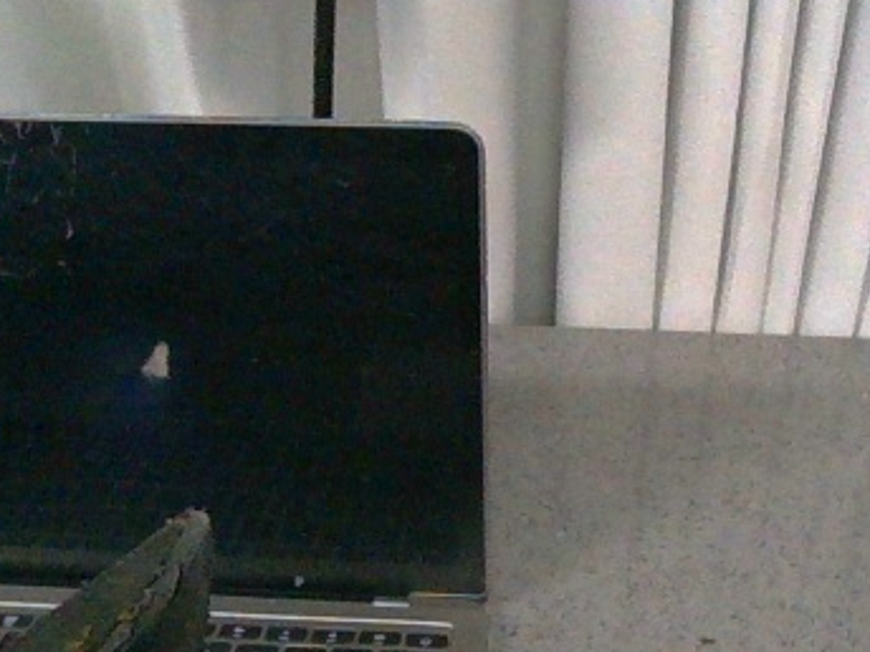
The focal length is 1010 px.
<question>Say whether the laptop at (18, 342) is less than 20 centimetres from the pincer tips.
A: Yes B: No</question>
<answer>B</answer>
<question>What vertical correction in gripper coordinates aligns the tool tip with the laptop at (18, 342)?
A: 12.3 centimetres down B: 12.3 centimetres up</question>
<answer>A</answer>
